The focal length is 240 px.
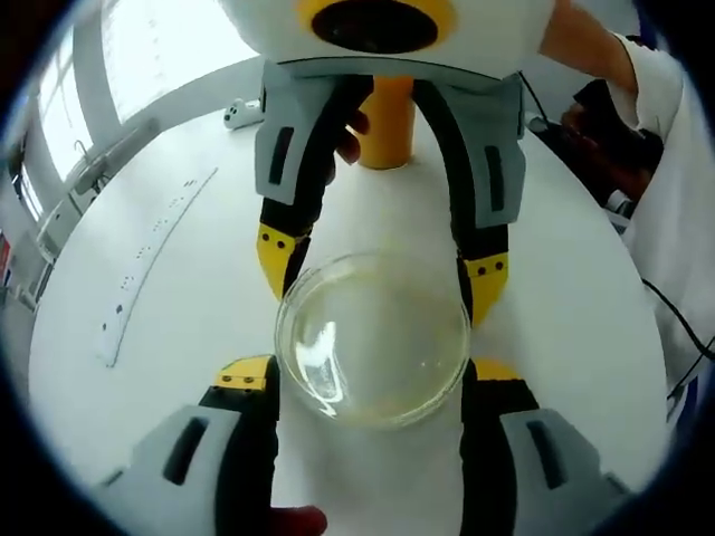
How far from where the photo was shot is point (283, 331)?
5.77 inches

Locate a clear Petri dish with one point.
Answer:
[372,341]

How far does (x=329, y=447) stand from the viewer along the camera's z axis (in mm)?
101

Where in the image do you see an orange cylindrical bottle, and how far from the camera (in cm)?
[385, 123], 21.3 cm

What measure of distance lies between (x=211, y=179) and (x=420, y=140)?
31.7cm

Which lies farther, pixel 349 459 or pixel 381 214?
pixel 381 214

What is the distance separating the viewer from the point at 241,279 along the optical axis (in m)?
0.17

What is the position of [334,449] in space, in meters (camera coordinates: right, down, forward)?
(-0.017, 0.108, 0.100)

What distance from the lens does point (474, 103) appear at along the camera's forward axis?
7.0 cm

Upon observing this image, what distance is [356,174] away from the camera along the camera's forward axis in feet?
0.83

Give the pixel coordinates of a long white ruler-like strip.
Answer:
[144,258]

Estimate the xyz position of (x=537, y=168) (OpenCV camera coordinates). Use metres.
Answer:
(0.267, -0.138, 0.274)

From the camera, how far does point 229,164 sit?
30.3 cm

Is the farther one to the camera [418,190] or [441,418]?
[418,190]

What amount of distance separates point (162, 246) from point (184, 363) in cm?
16.0

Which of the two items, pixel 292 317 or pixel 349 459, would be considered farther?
pixel 292 317

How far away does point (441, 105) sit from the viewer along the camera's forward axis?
77 mm

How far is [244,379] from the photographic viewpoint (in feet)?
0.28

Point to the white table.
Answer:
(145, 369)

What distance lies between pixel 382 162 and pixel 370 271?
0.14 metres

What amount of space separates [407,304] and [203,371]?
0.513ft
